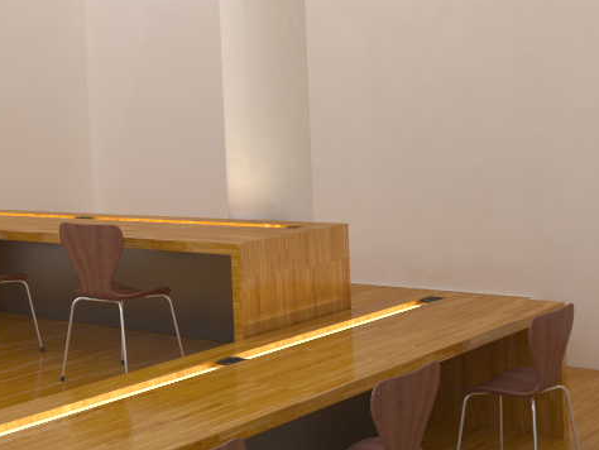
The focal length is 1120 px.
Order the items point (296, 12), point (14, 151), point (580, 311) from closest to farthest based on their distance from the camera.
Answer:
point (296, 12), point (580, 311), point (14, 151)

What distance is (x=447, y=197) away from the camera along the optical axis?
6784 mm

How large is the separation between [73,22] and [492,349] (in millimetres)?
4660

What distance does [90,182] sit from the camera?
8.66 meters

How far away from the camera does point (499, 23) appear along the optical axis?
645cm

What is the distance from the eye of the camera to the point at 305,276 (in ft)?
15.8

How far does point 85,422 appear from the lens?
3359 mm

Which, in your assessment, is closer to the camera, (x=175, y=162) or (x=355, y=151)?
(x=355, y=151)

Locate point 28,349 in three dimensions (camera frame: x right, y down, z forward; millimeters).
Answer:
(-1342, 615, 5549)

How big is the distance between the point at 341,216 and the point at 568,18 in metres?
1.95

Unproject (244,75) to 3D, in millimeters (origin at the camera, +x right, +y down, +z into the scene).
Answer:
(-266, -725, 5383)

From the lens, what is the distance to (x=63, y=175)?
845cm

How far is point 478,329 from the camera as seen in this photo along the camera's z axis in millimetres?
4529

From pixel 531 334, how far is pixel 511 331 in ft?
1.28

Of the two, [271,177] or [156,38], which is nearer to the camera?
[271,177]

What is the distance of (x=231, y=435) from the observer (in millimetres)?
3267

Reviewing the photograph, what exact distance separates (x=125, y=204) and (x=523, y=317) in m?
4.39

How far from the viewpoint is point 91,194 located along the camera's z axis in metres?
8.68

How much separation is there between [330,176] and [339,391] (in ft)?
12.1

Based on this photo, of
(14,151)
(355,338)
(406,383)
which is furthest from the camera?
(14,151)

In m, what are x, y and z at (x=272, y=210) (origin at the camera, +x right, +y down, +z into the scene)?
(-0.13, -0.07, 5.43)

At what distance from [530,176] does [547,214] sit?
0.24 m

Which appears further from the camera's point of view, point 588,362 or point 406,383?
point 588,362
